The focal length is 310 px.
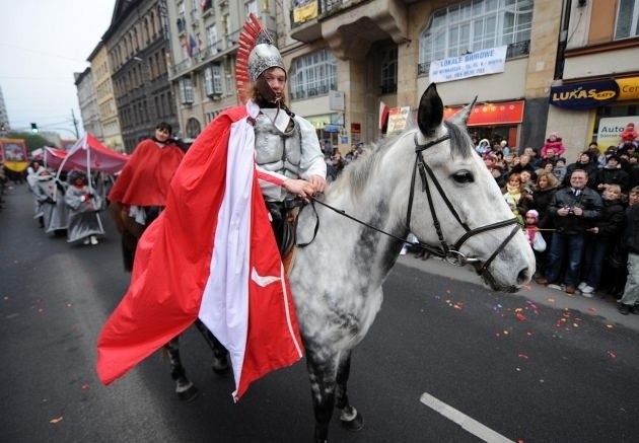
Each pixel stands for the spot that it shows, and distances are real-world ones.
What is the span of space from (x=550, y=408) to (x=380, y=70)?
57.6ft

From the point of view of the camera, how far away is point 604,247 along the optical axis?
4.81 meters

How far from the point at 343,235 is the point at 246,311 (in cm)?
77

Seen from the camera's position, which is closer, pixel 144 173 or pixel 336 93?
pixel 144 173

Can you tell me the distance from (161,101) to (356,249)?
4098 centimetres

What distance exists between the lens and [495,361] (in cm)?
332

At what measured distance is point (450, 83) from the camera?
12602mm

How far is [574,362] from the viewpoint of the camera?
327 centimetres

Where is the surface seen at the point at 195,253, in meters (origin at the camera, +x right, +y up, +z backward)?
(-0.83, -0.22, -2.04)

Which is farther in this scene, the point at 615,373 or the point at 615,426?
the point at 615,373

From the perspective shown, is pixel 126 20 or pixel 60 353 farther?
pixel 126 20

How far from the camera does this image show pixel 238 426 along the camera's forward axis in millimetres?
2623

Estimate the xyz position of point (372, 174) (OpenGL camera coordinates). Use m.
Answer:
(0.32, 0.28, -1.84)

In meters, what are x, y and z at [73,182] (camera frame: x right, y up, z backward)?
(-6.80, 1.07, -8.48)

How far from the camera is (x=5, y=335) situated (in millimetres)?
4023

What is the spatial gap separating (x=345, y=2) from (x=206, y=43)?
1832 cm

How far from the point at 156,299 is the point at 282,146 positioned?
1.33m

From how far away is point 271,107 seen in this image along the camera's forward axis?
215 cm

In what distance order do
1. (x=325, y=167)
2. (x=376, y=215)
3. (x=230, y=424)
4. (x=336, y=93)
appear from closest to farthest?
(x=376, y=215), (x=325, y=167), (x=230, y=424), (x=336, y=93)

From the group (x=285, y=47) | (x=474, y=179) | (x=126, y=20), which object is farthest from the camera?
(x=126, y=20)

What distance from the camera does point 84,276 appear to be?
236 inches

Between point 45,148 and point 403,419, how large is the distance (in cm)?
1266

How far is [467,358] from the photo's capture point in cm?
337
